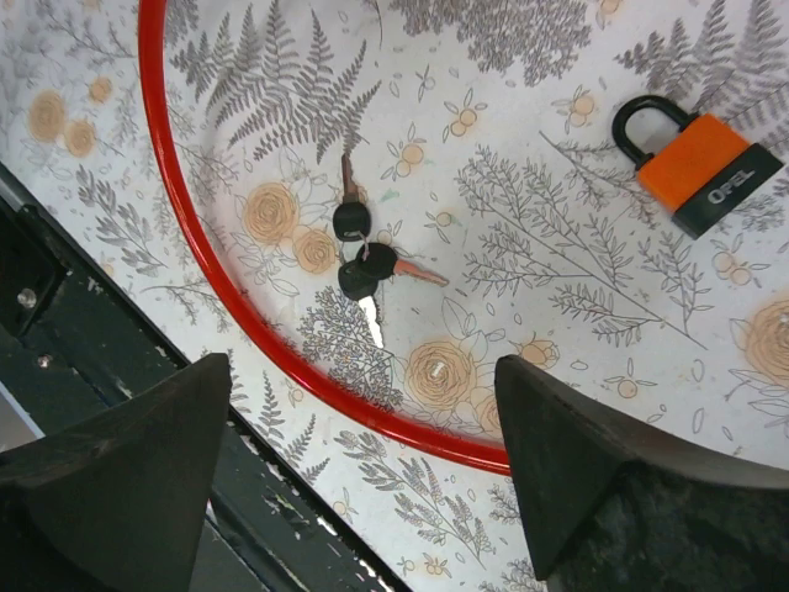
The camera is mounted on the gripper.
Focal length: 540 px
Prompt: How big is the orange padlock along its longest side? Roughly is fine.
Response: 0.07 m

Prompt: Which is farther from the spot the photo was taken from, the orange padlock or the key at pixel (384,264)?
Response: the key

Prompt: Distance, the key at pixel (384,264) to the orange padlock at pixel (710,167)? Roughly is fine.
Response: 0.17 m

